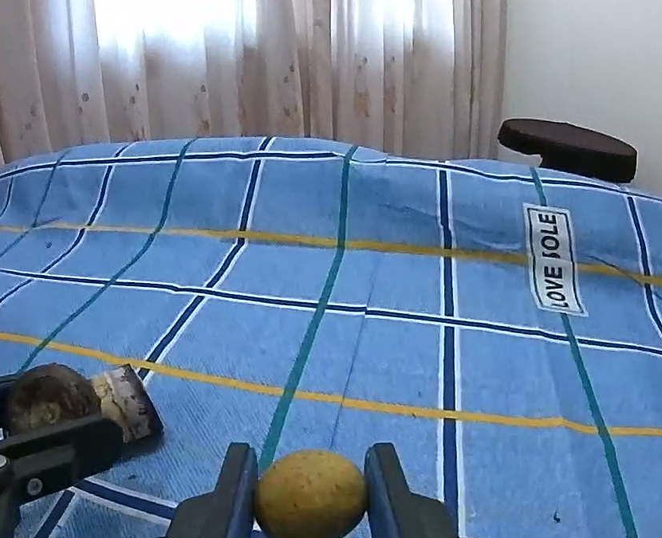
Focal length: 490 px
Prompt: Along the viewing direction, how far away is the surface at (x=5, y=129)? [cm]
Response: 90.7 centimeters, roughly.

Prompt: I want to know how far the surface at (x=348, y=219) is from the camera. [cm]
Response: 36.5 centimeters, roughly.

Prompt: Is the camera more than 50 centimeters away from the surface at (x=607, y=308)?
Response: No.

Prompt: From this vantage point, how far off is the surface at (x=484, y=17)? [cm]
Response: Maybe 200.5 centimeters.

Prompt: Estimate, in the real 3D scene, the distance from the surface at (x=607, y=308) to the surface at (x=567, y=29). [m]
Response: The distance is about 2.278 meters.

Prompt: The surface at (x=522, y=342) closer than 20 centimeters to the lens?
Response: No.

